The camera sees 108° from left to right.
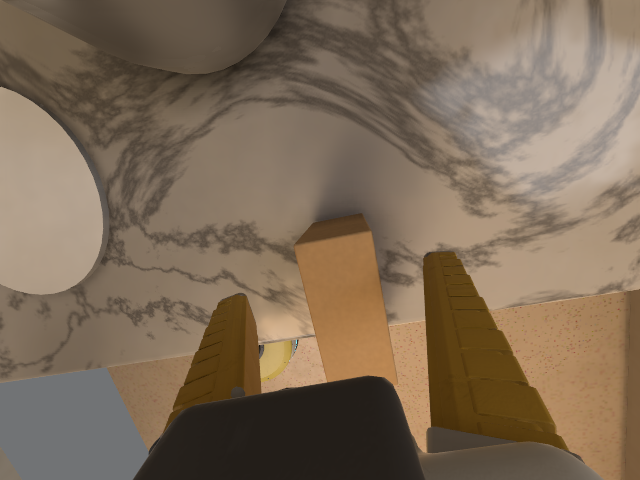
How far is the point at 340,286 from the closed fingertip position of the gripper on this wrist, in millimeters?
9

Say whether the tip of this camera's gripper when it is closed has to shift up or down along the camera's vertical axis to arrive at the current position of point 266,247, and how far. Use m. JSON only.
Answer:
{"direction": "up", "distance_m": 0.027}

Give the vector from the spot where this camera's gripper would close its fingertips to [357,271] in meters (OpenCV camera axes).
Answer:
(0.016, -0.013, 0.004)

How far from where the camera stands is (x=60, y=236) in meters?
0.295

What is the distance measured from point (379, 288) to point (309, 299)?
53mm

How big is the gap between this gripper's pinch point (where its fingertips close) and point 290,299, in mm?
141

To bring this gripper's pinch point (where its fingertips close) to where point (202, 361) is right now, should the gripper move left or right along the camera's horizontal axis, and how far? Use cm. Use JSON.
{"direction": "left", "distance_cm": 6.0}

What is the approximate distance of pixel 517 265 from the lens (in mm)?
252

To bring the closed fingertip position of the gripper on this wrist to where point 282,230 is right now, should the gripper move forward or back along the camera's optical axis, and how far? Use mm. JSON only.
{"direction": "forward", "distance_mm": 107}

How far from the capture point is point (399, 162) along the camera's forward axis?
241 millimetres

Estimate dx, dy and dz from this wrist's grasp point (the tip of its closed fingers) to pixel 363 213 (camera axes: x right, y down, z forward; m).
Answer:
(0.037, -0.065, 0.092)

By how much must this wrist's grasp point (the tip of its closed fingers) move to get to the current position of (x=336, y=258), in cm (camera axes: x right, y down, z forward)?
(0.1, -2.3, 0.4)

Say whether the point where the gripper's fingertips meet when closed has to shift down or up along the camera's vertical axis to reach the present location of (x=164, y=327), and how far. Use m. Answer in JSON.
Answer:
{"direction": "down", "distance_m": 0.085}

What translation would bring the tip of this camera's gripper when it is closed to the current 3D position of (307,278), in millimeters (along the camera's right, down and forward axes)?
(-20, -7, 10)

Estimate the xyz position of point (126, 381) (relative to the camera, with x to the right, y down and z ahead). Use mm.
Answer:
(-1306, 955, 1582)

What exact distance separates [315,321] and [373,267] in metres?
0.062

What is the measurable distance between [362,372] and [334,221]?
0.136 m

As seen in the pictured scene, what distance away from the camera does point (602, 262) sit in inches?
9.53

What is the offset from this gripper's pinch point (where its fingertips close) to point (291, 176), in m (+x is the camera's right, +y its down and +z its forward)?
(-0.042, -0.105, 0.092)

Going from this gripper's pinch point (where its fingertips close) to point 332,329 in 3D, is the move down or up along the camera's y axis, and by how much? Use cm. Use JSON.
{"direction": "down", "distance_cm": 3.4}
